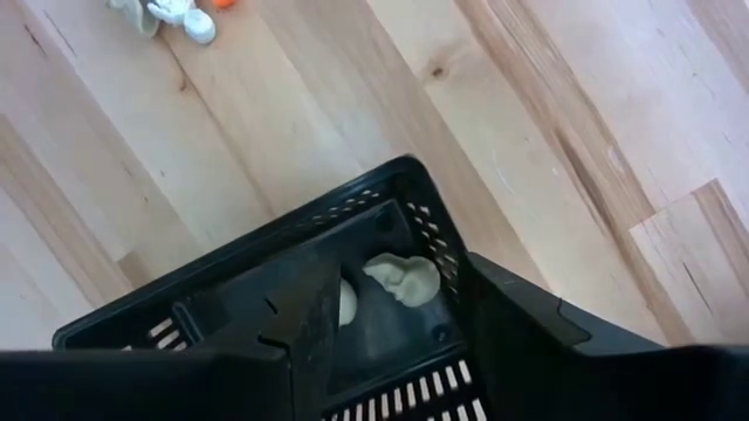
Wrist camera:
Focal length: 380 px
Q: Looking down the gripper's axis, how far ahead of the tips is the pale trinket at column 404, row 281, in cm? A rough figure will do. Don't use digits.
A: Five centimetres.
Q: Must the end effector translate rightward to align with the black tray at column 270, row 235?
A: No.
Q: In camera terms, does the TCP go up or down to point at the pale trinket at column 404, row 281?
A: Down.
